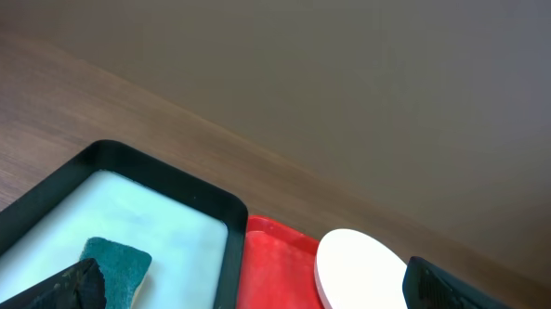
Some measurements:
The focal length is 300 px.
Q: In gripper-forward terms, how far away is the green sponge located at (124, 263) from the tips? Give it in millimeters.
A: 108 mm
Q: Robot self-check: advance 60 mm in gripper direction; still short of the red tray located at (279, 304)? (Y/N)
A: Y
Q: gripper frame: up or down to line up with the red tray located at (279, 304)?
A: down
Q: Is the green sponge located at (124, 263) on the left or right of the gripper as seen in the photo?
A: left
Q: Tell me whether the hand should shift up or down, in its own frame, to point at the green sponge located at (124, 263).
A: down
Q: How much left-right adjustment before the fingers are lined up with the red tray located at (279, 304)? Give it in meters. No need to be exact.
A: right by 0.03 m
